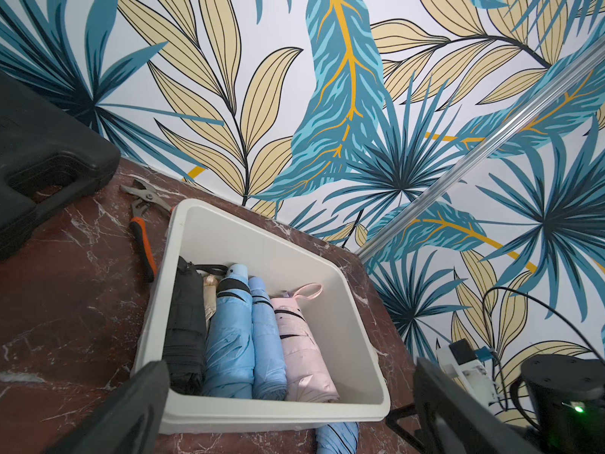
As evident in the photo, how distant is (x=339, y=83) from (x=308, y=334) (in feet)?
1.578

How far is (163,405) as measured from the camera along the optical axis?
9.0 centimetres

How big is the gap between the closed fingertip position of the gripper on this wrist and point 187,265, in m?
0.267

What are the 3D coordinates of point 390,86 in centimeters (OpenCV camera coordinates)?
(20.1, -30.5, 60.1)

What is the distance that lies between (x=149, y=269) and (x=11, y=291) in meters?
0.132

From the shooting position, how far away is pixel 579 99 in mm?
701

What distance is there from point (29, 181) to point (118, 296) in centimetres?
16.3

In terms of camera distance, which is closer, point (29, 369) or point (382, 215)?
point (29, 369)

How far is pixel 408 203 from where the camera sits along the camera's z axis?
91.6 cm

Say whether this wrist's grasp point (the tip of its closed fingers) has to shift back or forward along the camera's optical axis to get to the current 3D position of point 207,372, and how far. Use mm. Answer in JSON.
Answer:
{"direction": "forward", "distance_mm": 171}

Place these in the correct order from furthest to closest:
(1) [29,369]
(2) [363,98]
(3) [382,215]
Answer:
1. (3) [382,215]
2. (2) [363,98]
3. (1) [29,369]

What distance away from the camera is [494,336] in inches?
26.64

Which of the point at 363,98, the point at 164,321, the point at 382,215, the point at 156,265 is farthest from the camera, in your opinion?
the point at 382,215

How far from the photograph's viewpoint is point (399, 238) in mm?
943

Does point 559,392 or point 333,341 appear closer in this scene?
point 559,392

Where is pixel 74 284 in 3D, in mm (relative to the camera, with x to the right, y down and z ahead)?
(-274, 65, 288)

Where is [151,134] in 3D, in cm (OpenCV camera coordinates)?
(-30.4, -17.3, 48.9)

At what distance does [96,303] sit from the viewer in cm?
29.3

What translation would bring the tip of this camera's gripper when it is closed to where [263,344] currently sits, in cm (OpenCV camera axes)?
(-4.3, 8.6, 21.8)

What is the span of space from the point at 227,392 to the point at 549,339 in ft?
2.387

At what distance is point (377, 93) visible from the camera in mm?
602

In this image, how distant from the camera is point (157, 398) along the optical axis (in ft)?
0.282

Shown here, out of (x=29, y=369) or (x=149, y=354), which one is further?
(x=29, y=369)

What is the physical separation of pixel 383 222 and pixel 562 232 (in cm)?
44.5

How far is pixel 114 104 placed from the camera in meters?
0.437

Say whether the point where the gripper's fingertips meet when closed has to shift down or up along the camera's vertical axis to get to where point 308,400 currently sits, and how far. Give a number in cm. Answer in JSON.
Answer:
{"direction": "down", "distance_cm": 13.6}

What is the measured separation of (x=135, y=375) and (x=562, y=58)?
1065 mm
